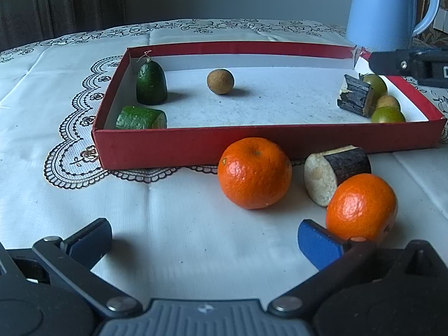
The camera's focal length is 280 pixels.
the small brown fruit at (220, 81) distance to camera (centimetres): 26.9
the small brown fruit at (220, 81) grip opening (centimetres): 2.8
